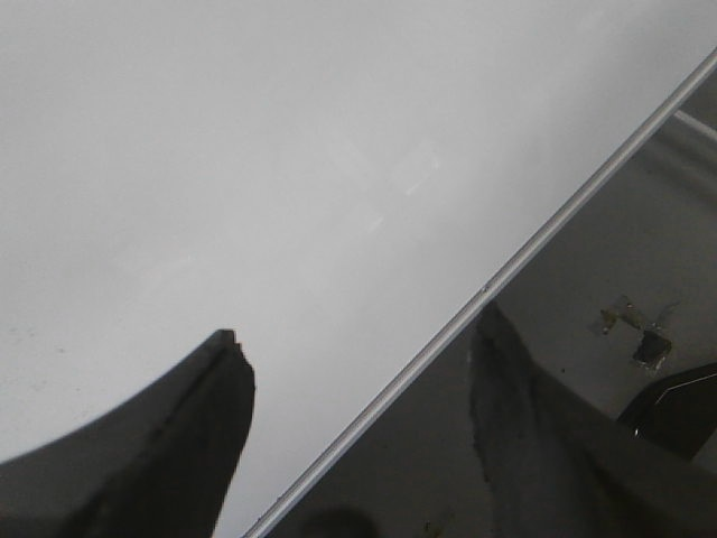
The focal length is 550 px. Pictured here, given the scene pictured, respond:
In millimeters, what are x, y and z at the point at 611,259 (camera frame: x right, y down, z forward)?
(504, 27, 1113)

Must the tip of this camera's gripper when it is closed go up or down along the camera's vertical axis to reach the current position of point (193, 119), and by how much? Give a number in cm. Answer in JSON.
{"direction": "up", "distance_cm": 10.4}

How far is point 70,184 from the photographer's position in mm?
296

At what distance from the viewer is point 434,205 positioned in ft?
1.35

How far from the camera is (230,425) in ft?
0.34

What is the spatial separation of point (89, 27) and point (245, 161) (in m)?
0.10

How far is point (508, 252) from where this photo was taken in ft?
1.54

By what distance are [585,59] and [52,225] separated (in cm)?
38.5

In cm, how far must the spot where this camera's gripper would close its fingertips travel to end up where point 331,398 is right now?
32.7

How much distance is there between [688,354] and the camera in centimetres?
102.2

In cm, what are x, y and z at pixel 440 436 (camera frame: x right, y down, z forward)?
(15.1, 35.3, 103.0)

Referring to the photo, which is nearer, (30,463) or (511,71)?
(30,463)

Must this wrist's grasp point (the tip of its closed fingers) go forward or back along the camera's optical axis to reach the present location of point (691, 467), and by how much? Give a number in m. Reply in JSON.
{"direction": "back", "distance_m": 0.049}

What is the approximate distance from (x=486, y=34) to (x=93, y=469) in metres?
0.38

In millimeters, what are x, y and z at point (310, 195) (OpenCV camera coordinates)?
(-32, -33, 362)

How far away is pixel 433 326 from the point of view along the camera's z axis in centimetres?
45.9

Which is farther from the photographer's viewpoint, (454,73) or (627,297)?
(627,297)

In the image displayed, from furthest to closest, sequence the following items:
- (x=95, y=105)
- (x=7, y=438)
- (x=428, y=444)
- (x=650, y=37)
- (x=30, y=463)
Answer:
(x=428, y=444)
(x=650, y=37)
(x=7, y=438)
(x=95, y=105)
(x=30, y=463)

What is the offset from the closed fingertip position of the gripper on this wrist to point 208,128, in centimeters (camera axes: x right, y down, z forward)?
(-8.6, -10.1, 20.2)

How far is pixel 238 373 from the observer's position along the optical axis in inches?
4.17

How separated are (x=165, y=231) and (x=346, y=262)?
0.414 ft

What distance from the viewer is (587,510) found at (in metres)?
0.06

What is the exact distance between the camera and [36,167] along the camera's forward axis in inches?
11.26

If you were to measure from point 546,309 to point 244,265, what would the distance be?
2.865 ft

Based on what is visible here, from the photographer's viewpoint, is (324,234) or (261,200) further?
(324,234)

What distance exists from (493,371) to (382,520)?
1025 millimetres

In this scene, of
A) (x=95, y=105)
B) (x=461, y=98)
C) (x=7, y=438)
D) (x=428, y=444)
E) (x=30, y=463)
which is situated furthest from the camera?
(x=428, y=444)
